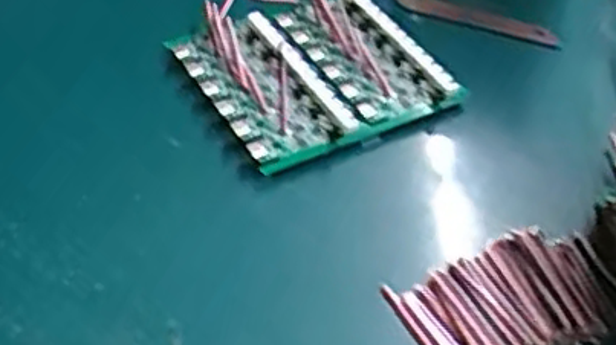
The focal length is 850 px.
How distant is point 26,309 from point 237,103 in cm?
14.6

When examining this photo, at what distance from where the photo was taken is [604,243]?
1.288 ft

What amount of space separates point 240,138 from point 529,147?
157mm

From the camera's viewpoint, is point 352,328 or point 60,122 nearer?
point 352,328

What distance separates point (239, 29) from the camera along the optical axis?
46.0cm

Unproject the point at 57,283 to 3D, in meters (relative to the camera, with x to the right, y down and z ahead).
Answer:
(-0.104, 0.046, 0.349)

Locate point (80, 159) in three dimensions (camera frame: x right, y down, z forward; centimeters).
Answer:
(-18.9, -1.1, 69.6)

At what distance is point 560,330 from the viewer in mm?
341

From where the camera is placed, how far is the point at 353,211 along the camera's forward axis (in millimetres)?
396

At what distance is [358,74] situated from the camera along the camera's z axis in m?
0.447

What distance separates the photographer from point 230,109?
414 millimetres

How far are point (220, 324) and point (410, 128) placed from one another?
0.148 metres

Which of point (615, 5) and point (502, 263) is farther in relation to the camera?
point (615, 5)

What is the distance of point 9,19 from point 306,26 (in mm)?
344

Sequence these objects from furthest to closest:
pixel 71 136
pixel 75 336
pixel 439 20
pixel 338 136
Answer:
pixel 71 136, pixel 439 20, pixel 338 136, pixel 75 336

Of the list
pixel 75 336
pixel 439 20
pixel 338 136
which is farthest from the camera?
pixel 439 20

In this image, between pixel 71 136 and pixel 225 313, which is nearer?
pixel 225 313

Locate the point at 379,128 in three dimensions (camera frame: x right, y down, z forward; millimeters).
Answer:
(35, -21, 420)

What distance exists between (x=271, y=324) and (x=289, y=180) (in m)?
0.082

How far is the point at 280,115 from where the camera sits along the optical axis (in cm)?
41.7

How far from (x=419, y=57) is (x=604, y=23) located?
137 millimetres

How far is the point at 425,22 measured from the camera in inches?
19.82

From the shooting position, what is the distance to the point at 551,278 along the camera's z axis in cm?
35.8
